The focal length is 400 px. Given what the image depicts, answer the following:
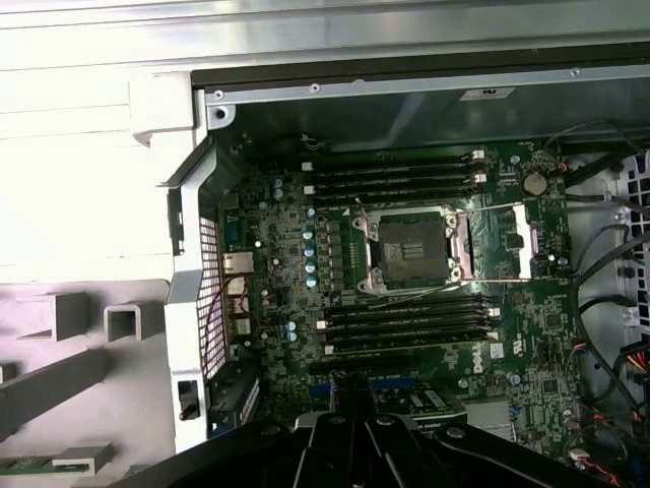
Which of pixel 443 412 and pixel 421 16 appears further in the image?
pixel 421 16

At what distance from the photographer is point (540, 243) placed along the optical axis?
14.16 inches

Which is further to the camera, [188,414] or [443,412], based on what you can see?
[443,412]

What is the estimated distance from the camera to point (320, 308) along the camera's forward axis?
1.162 ft

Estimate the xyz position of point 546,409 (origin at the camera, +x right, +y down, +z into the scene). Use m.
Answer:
(0.200, 0.140, 0.355)

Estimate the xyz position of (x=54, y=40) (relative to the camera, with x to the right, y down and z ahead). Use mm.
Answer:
(-254, -200, 376)

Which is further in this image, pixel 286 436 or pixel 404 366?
pixel 404 366

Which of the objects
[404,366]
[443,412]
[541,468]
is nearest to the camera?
[541,468]

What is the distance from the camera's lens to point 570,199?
1.215ft

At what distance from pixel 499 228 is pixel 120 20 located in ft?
1.316

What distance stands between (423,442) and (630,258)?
0.362 meters

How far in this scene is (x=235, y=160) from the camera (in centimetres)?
27.9

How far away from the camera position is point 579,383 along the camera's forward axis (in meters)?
0.356

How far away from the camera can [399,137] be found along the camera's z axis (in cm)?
33.3

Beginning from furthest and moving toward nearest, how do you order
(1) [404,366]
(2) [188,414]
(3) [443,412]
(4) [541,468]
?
(1) [404,366], (3) [443,412], (2) [188,414], (4) [541,468]

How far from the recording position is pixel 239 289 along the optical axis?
0.326 m

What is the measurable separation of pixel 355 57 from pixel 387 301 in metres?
0.227

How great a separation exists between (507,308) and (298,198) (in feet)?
0.691

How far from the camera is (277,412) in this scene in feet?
1.155

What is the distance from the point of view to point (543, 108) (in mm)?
275

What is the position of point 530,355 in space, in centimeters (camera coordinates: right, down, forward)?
(18.5, 9.2, 35.6)

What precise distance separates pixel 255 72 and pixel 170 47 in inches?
8.81

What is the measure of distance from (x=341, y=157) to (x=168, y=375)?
0.831ft
